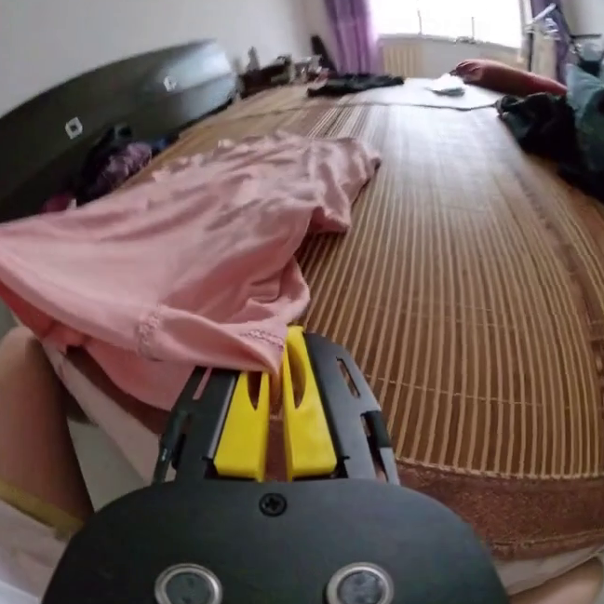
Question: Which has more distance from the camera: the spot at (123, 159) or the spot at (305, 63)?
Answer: the spot at (305, 63)

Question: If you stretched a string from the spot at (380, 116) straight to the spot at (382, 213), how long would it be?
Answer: 784 millimetres

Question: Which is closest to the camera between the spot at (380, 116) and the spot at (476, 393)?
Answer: the spot at (476, 393)

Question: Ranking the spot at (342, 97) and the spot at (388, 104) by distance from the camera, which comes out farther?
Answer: the spot at (342, 97)

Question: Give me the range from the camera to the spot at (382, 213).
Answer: 522 millimetres

